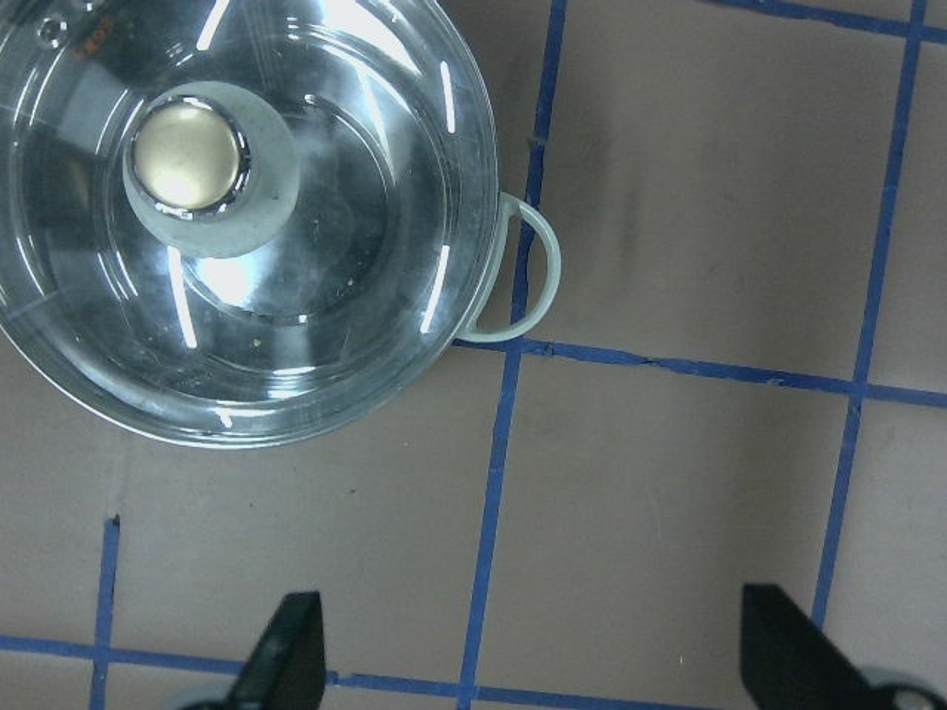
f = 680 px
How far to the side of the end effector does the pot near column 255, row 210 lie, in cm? left by 9.9 cm
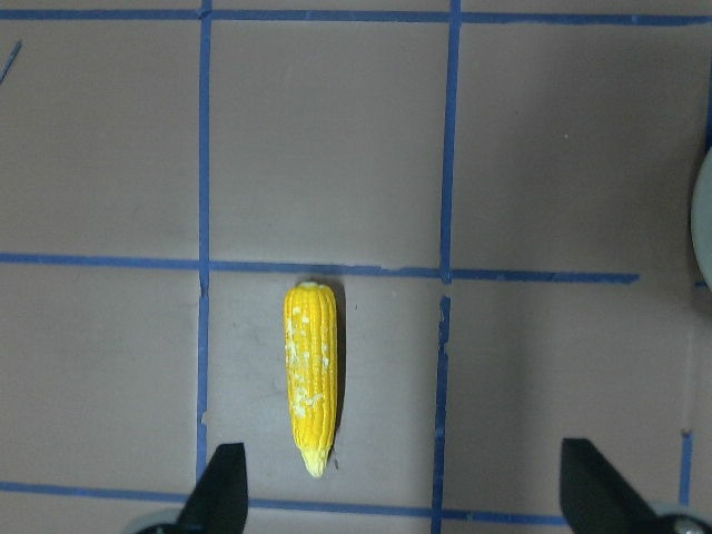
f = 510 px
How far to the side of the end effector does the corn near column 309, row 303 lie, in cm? left by 5.8 cm
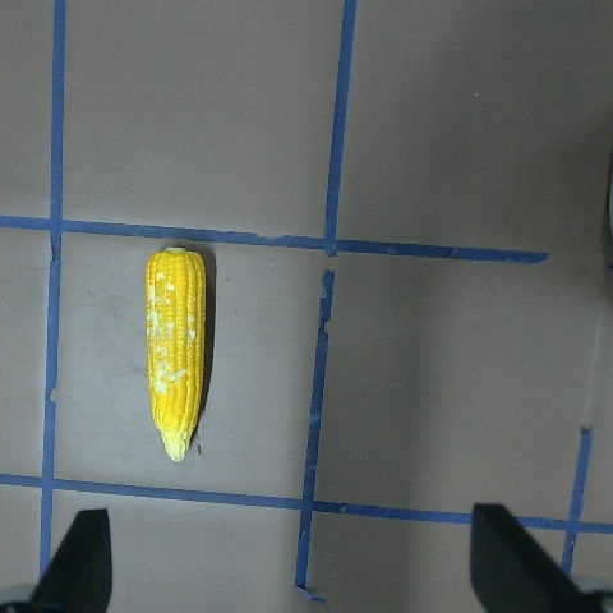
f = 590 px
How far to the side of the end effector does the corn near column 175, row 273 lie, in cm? left by 6.5 cm
